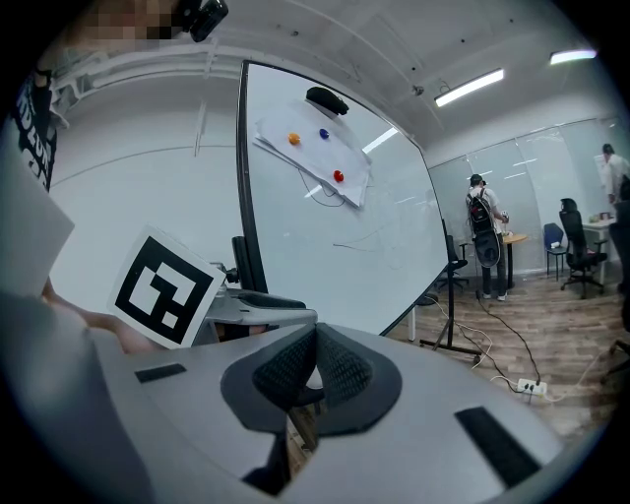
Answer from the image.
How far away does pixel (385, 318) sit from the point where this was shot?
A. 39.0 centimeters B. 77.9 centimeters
A.

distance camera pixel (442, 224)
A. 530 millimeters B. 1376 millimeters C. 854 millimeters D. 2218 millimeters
C.

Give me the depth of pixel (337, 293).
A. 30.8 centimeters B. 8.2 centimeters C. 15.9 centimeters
A.

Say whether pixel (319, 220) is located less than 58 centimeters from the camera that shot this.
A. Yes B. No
A.

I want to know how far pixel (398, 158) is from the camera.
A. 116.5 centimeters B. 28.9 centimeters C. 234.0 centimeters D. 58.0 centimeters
D.

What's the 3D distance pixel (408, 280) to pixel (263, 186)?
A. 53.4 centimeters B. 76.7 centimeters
A.

